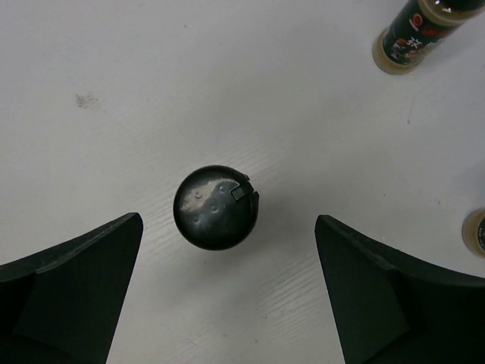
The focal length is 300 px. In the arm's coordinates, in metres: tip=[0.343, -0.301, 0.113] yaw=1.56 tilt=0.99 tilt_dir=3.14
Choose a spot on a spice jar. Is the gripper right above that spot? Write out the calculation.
Spice jar: pixel (474, 224)
Going straight down, the gripper lands at: (228, 220)
Error right in the image ≈ 0.184 m
Error up in the image ≈ -0.003 m
Image right, in the arm's axes = (cos(yaw), sin(yaw)) = (cos(1.56), sin(1.56)) = (0.011, 1.000)
Image up, in the arm's axes = (-sin(yaw), cos(yaw)) = (-1.000, 0.011)
Move = error right × image right + error up × image up = 0.184 × (0.011, 1.000) + (-0.003) × (-1.000, 0.011) = (0.005, 0.184) m
New position = tip + move = (0.343, -0.301) + (0.005, 0.184) = (0.348, -0.117) m
Length of the move = √(0.005² + 0.184²) = 0.184 m
Lined up (within 0.02 m)? 0.184 ≥ 0.02, so no
